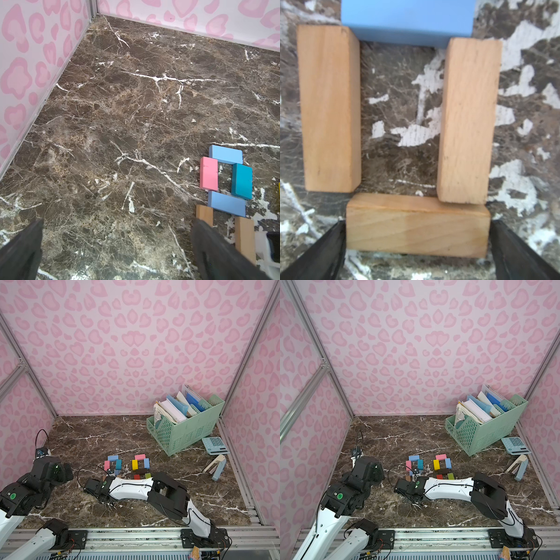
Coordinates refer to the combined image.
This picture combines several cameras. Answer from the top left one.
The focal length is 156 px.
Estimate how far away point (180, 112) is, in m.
0.384
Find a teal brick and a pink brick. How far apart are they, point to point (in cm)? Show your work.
Teal brick: pixel (241, 180), depth ≈ 30.7 cm
Pink brick: pixel (209, 173), depth ≈ 31.4 cm
Gap in the image plane ≈ 6.2 cm
Depth gap = 31.4 − 30.7 = 0.7 cm
Straight-line distance = √(gap in the image plane² + depth gap²) = √(6.2² + 0.7²) = 6.2 cm
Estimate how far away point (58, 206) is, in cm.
31.3
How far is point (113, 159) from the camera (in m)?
0.346
